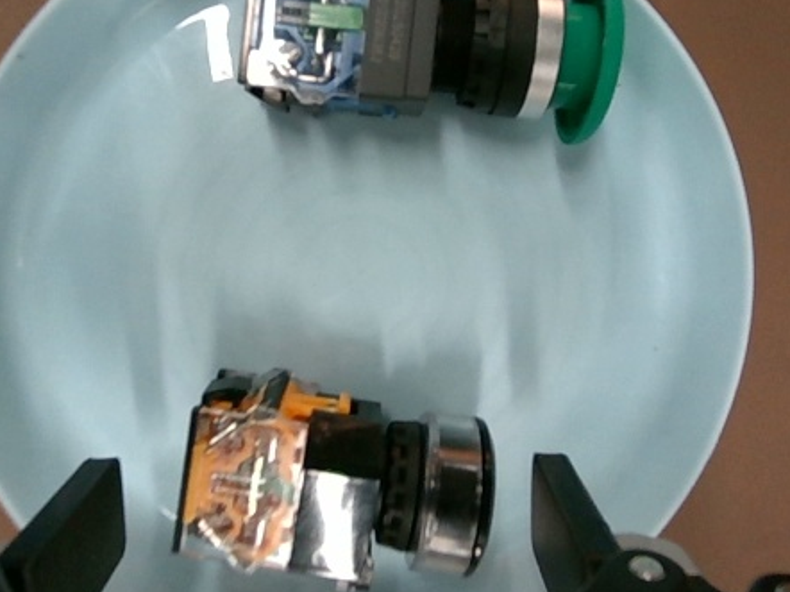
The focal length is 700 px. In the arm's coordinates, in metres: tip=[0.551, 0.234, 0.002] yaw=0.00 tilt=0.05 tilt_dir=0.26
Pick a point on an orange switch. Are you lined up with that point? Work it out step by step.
Orange switch: at (315, 478)
Going straight down, the gripper lands at: (331, 469)
Offset right in the picture ≈ -0.003 m
Offset up in the picture ≈ 0.008 m
Picture right, in the arm's axes = (cos(yaw), sin(yaw)) = (cos(0.00), sin(0.00)) = (1.000, 0.000)
Picture up, in the arm's axes = (-sin(yaw), cos(yaw)) = (0.000, 1.000)
Move = offset right · picture right + offset up · picture up = -0.003 · (1.000, 0.000) + 0.008 · (0.000, 1.000) = (-0.003, 0.008) m
Goal = tip + move = (0.551, 0.234) + (-0.003, 0.008) = (0.548, 0.242) m
Distance to move = √((-0.003)² + 0.008²) = 0.009 m
Lined up (within 0.02 m)? 0.009 < 0.02, so yes
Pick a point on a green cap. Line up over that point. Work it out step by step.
Green cap: at (588, 58)
Going straight down, the gripper lands at: (331, 469)
Offset right in the picture ≈ 0.055 m
Offset up in the picture ≈ 0.094 m
Picture right, in the arm's axes = (cos(yaw), sin(yaw)) = (cos(0.00), sin(0.00)) = (1.000, 0.000)
Picture up, in the arm's axes = (-sin(yaw), cos(yaw)) = (0.000, 1.000)
Move = offset right · picture right + offset up · picture up = 0.055 · (1.000, 0.000) + 0.094 · (0.000, 1.000) = (0.055, 0.094) m
Goal = tip + move = (0.551, 0.234) + (0.055, 0.094) = (0.606, 0.328) m
Distance to move = √(0.055² + 0.094²) = 0.109 m
Lined up already (within 0.02 m)? 0.109 ≥ 0.02, so no
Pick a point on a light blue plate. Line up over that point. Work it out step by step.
Light blue plate: at (333, 254)
Going straight down, the gripper lands at: (331, 469)
Offset right in the picture ≈ 0.001 m
Offset up in the picture ≈ 0.050 m
Picture right, in the arm's axes = (cos(yaw), sin(yaw)) = (cos(0.00), sin(0.00)) = (1.000, 0.000)
Picture up, in the arm's axes = (-sin(yaw), cos(yaw)) = (0.000, 1.000)
Move = offset right · picture right + offset up · picture up = 0.001 · (1.000, 0.000) + 0.050 · (0.000, 1.000) = (0.001, 0.050) m
Goal = tip + move = (0.551, 0.234) + (0.001, 0.050) = (0.552, 0.284) m
Distance to move = √(0.001² + 0.050²) = 0.050 m
Lined up already (within 0.02 m)? 0.050 ≥ 0.02, so no
